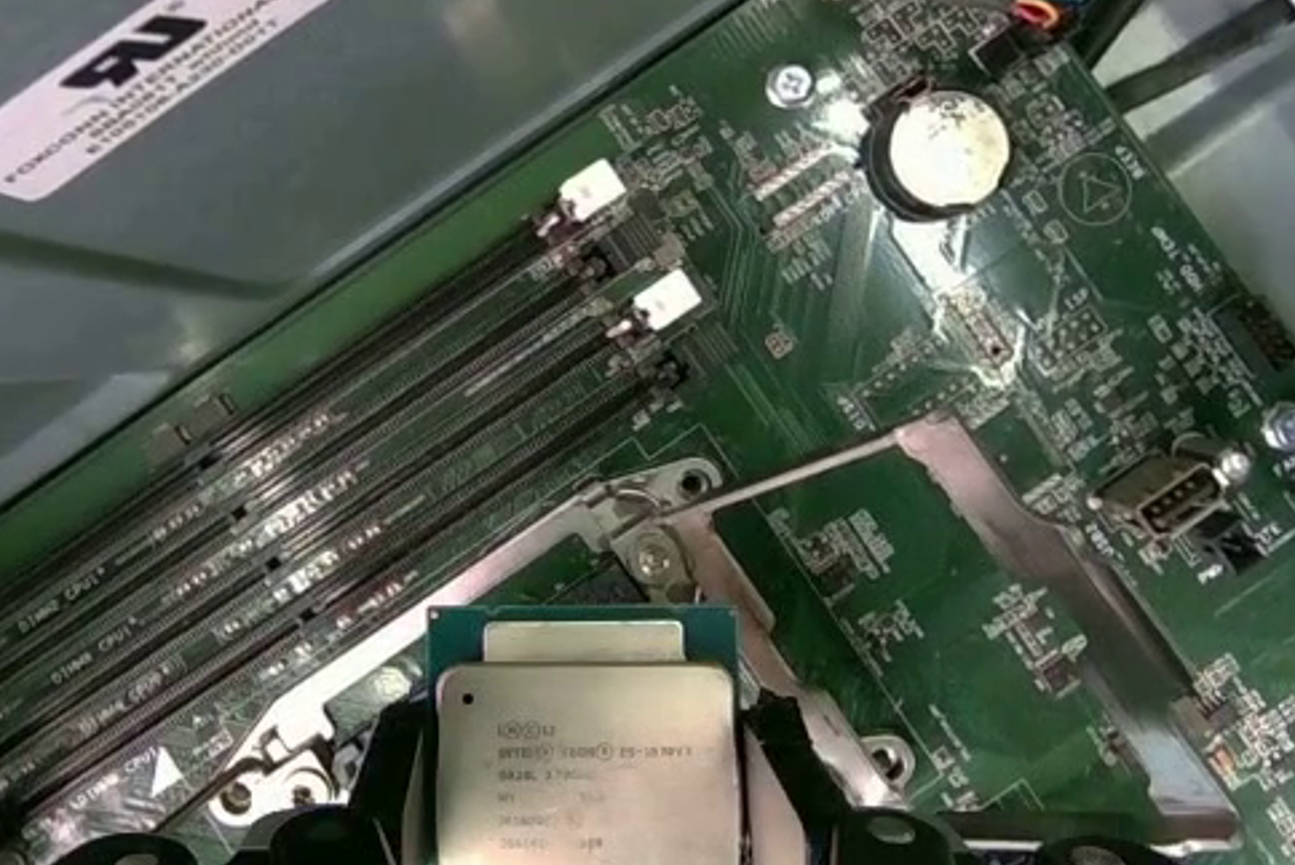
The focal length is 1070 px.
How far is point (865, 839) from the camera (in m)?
0.107
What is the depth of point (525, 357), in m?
0.179
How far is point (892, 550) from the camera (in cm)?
17.7
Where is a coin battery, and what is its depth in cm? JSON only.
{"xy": [945, 148], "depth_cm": 17.4}
